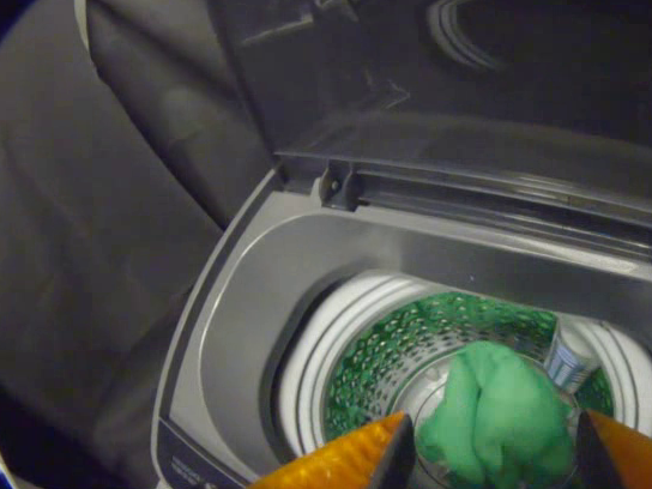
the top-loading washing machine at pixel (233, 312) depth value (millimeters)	249
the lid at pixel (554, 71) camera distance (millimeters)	154
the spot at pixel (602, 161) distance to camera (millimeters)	171
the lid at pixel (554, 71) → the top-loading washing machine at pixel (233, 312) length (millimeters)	247
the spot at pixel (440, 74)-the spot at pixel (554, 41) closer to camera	spot at pixel (554, 41)
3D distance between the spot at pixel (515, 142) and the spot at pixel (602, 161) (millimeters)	53
